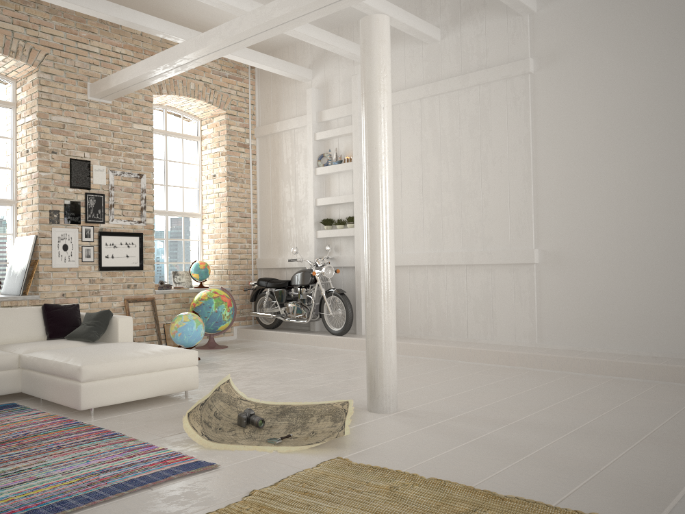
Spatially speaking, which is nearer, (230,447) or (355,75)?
(230,447)

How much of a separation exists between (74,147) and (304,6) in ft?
12.9

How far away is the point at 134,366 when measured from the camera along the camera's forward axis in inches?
187

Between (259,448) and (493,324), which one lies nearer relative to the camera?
(259,448)

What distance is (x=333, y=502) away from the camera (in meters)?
2.94

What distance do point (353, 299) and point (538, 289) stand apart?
8.73 feet

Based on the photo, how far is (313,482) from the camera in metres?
3.19

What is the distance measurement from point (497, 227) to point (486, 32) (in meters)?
2.44

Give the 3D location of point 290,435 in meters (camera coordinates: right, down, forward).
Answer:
(-0.35, 1.18, 4.04)

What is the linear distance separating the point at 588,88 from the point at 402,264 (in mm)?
3038

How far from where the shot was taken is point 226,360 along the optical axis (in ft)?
24.7

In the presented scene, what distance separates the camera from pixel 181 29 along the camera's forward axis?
7589 mm

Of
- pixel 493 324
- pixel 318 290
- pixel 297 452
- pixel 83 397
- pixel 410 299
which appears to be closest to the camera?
pixel 297 452

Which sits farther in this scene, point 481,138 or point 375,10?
point 481,138

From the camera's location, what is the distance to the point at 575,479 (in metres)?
3.39

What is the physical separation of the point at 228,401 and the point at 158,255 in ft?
17.4

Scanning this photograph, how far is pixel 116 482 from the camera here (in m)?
3.10

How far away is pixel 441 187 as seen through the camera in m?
8.26

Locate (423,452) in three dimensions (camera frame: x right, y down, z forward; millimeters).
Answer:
(485, 1182, 3795)

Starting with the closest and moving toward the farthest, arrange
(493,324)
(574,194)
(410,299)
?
(574,194)
(493,324)
(410,299)

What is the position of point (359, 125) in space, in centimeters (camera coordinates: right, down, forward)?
(24, -189, 889)

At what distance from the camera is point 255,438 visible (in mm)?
3999

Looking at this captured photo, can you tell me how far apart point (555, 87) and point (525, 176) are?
1.05 metres
